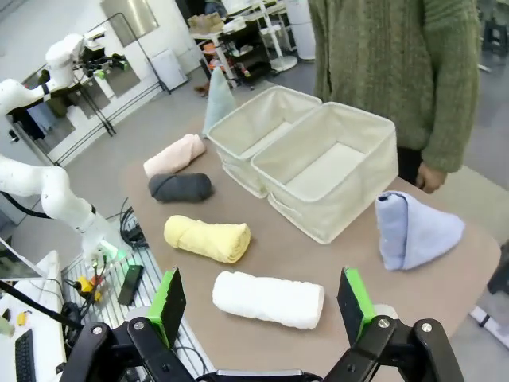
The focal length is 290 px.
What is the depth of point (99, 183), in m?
2.954
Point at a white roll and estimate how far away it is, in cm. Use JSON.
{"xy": [269, 298], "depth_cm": 48.7}
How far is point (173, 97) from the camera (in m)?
3.783
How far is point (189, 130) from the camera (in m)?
1.140
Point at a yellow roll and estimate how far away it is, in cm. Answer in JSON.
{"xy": [208, 237], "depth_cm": 63.5}
